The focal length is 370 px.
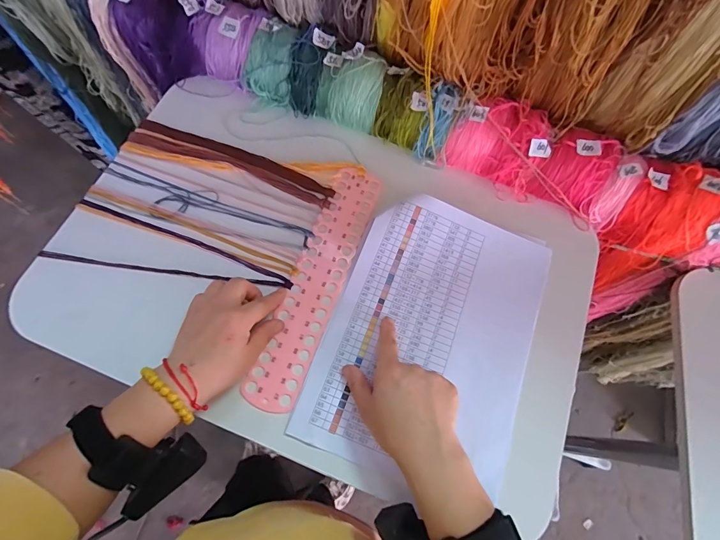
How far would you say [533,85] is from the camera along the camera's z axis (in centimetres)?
41.3

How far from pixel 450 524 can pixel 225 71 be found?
0.533 m

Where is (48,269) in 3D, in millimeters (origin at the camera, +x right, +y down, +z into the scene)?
(-355, -1, 423)

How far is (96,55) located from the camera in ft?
1.750

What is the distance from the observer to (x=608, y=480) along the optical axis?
4.178 ft

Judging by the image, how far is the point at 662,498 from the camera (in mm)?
1211

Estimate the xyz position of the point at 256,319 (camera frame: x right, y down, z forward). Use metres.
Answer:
(-0.098, 0.047, 0.354)

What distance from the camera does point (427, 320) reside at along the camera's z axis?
1.342 feet

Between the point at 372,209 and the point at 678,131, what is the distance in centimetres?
34.0

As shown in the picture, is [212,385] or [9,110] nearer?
[212,385]

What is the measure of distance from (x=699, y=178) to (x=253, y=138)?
525 millimetres

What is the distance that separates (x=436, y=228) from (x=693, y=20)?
28.1 cm

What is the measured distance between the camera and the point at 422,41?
40.6cm

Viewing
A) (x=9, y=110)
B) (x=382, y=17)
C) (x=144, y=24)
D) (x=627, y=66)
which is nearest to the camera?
(x=627, y=66)

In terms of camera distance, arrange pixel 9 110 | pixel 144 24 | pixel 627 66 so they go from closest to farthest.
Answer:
1. pixel 627 66
2. pixel 144 24
3. pixel 9 110

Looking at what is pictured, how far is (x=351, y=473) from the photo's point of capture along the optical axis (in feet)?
1.143

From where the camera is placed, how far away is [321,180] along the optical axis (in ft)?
1.504

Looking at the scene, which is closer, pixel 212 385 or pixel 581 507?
pixel 212 385

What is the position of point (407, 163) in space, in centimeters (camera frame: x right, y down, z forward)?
(6.1, -13.7, 47.4)

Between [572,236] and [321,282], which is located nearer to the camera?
[321,282]

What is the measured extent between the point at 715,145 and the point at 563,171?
0.472 ft

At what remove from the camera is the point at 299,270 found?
16.39 inches

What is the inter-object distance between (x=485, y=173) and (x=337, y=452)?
1.178ft
